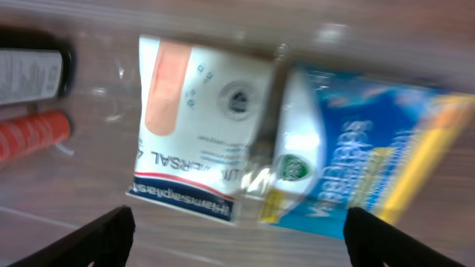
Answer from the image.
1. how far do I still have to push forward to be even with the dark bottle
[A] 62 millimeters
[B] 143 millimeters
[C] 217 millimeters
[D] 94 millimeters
[D] 94 millimeters
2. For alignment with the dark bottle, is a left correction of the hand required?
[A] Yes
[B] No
[A] Yes
